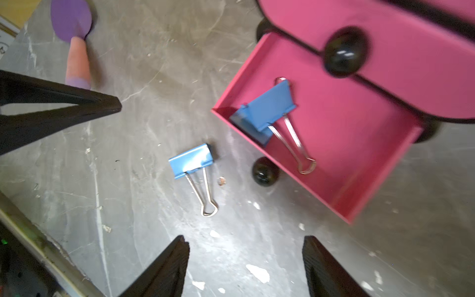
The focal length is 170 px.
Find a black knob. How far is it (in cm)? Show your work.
Pixel: (264, 168)
Opposite edges: (253, 163), (275, 181)
Size in the image = sqrt((275 - 253)^2 + (181 - 163)^2) = 28 px
Physical size: about 2.8 cm
Depth = focal length * physical size / size in the image = 170 * 2.8 / 28 = 17.0 cm
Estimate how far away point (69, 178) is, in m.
0.24
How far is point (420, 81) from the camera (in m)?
0.11
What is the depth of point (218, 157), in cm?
21.5
